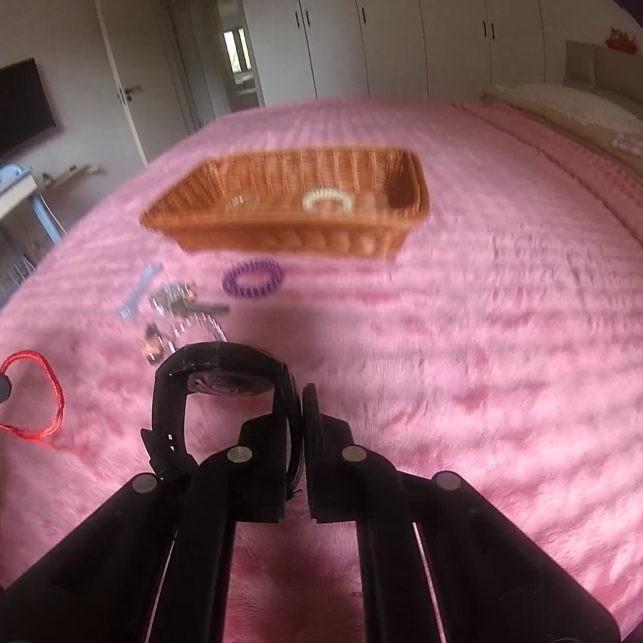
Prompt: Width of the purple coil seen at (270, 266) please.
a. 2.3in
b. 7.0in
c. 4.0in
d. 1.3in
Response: a.

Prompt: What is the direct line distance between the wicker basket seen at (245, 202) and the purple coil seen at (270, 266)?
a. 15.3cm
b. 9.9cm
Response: a.

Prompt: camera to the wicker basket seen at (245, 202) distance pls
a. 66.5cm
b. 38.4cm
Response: b.

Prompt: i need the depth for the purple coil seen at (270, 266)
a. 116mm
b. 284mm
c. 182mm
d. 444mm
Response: b.

